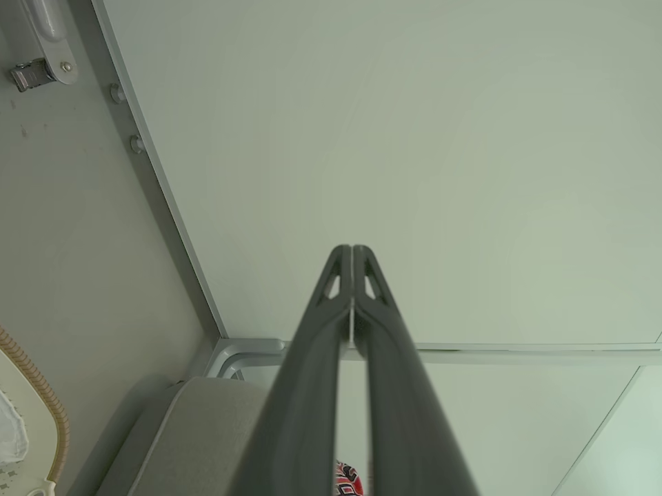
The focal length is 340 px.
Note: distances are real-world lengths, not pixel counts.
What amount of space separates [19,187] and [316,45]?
0.496 meters

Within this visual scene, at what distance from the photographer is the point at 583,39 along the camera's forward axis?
458mm

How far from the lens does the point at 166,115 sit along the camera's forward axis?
61.6 centimetres

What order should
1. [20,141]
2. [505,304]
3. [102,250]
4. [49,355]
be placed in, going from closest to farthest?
[20,141] → [49,355] → [102,250] → [505,304]

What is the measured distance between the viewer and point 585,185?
0.591m

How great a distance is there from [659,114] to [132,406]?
3.684 ft

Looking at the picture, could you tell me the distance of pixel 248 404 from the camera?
66.8 cm

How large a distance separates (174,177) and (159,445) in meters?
0.507

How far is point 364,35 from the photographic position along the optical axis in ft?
1.654

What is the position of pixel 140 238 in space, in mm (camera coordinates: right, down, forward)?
(-415, -21, 738)

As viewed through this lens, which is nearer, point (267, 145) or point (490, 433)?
point (267, 145)

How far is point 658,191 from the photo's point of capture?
575 mm

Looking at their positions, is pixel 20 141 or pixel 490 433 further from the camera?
pixel 490 433

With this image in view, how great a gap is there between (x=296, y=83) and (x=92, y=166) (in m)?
0.403

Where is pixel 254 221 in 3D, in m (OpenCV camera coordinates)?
(-0.165, -0.059, 0.733)

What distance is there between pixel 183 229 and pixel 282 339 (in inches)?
15.98

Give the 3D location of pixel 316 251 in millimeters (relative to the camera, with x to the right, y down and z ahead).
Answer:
(-29, 7, 765)

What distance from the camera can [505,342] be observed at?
879 mm

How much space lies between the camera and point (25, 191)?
0.490 metres

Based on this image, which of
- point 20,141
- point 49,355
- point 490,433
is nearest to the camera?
point 20,141

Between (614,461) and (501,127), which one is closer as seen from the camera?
(501,127)

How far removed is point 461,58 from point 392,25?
12.0 centimetres

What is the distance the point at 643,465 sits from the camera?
1180 mm
